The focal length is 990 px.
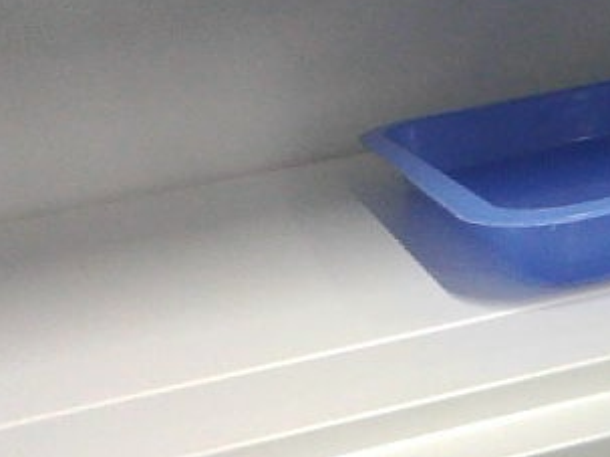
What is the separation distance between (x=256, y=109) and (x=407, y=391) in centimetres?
40.7

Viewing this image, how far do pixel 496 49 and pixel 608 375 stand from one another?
0.441m

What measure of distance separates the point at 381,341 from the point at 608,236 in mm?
83

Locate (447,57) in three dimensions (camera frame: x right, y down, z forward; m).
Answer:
(0.097, -0.116, 0.674)

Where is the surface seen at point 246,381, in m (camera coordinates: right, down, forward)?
(-0.018, 0.048, 0.310)

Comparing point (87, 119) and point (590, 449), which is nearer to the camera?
point (590, 449)

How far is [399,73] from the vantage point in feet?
2.206

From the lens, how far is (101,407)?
12.24 inches

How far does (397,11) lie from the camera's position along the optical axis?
66.4 centimetres

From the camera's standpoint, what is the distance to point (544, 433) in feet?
0.836

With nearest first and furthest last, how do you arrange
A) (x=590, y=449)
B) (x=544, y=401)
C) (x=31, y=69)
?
(x=590, y=449)
(x=544, y=401)
(x=31, y=69)

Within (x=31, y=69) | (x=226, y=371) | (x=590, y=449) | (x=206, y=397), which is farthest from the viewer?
(x=31, y=69)

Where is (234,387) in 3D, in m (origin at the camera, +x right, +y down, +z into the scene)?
(-0.022, 0.049, 0.308)

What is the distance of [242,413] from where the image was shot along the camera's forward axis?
0.289 metres

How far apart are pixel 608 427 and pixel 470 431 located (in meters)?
0.037

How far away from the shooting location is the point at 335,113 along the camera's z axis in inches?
26.45

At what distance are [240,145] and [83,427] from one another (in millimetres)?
387

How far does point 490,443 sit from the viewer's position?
256 mm

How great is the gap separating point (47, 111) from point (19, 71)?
0.029m

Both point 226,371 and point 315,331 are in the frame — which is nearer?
point 226,371

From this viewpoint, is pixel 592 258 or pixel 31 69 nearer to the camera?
pixel 592 258

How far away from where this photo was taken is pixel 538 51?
26.84 inches

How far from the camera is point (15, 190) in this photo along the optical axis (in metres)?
0.656
